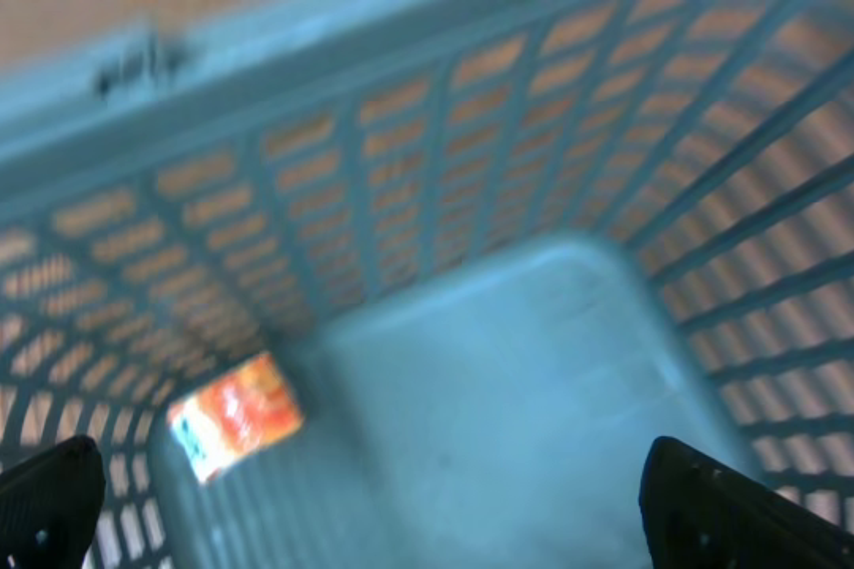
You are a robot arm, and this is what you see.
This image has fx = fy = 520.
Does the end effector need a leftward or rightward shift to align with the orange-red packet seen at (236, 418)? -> left
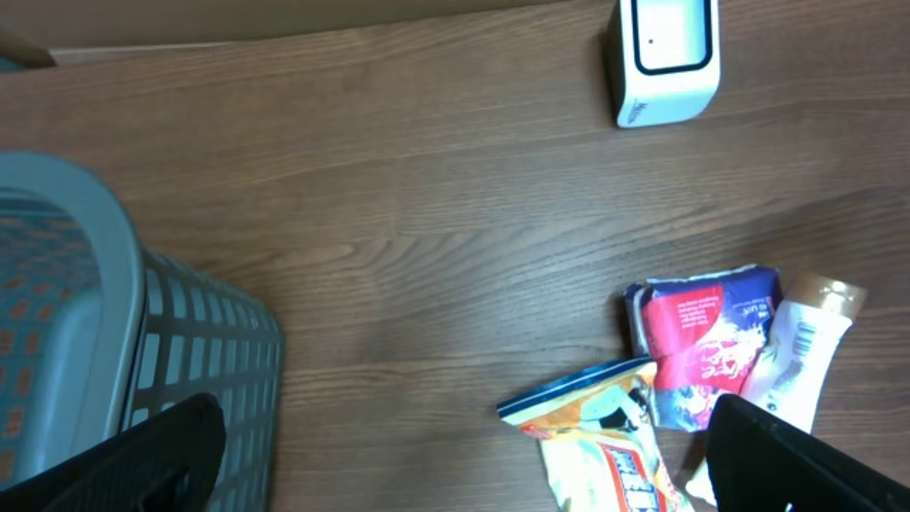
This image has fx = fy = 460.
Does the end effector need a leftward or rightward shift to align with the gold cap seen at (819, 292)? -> right
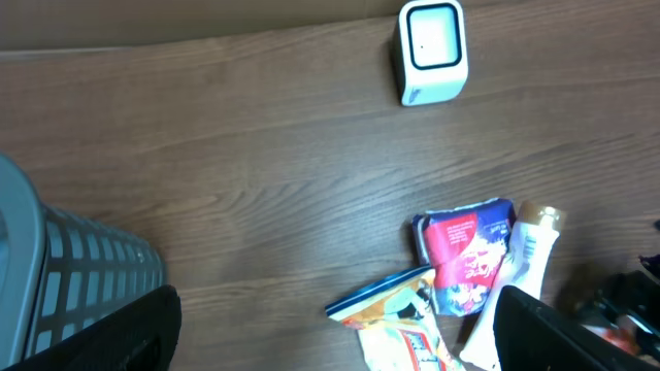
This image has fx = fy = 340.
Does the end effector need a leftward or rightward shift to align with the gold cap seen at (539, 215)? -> right
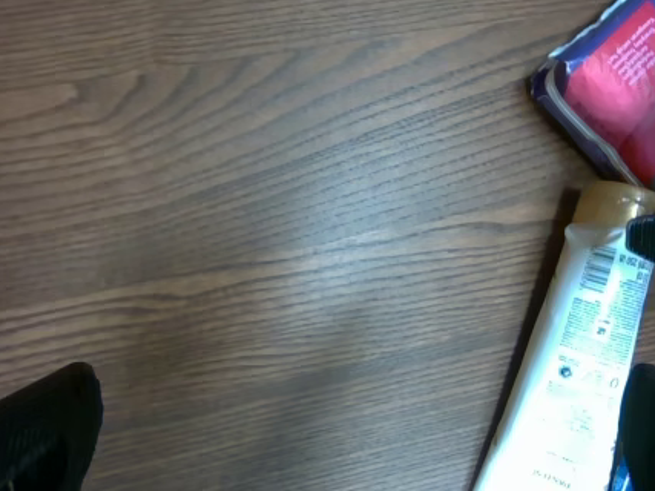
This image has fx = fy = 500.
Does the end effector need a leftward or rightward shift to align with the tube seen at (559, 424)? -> right
